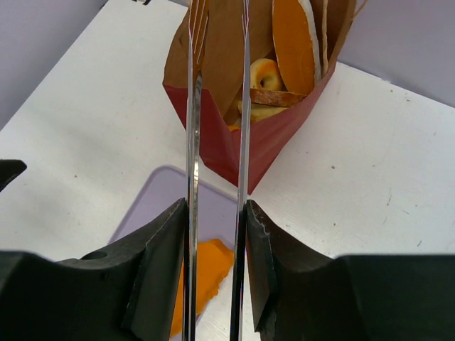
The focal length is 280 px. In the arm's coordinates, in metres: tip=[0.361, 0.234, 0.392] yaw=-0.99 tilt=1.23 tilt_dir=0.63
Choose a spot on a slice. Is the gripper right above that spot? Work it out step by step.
Slice: pixel (296, 42)
Spot straight below the gripper: (254, 253)
Offset right in the image ~ 0.088 m
Offset up in the image ~ 0.346 m
Image right, in the arm's axes = (cos(yaw), sin(yaw)) = (cos(-0.99), sin(-0.99)) = (0.549, -0.836)
Image up, in the arm's axes = (-sin(yaw), cos(yaw)) = (0.836, 0.549)
Move = offset right * image right + offset up * image up = 0.088 * (0.549, -0.836) + 0.346 * (0.836, 0.549) = (0.338, 0.116) m
Target = tip + move = (0.361, 0.234) + (0.338, 0.116) = (0.699, 0.350) m
Length of the move = sqrt(0.338**2 + 0.116**2) = 0.357 m
Lined up (within 0.02 m)? 0.357 >= 0.02, so no
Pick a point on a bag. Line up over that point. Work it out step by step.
Bag: pixel (223, 58)
Spot straight below the gripper: (254, 253)
Offset right in the image ~ -0.033 m
Offset up in the image ~ 0.293 m
Image right, in the arm's axes = (cos(yaw), sin(yaw)) = (cos(-0.99), sin(-0.99)) = (0.549, -0.836)
Image up, in the arm's axes = (-sin(yaw), cos(yaw)) = (0.836, 0.549)
Move = offset right * image right + offset up * image up = -0.033 * (0.549, -0.836) + 0.293 * (0.836, 0.549) = (0.227, 0.188) m
Target = tip + move = (0.361, 0.234) + (0.227, 0.188) = (0.588, 0.422) m
Length of the move = sqrt(0.227**2 + 0.188**2) = 0.295 m
Already lined up (within 0.02 m)? 0.295 >= 0.02, so no
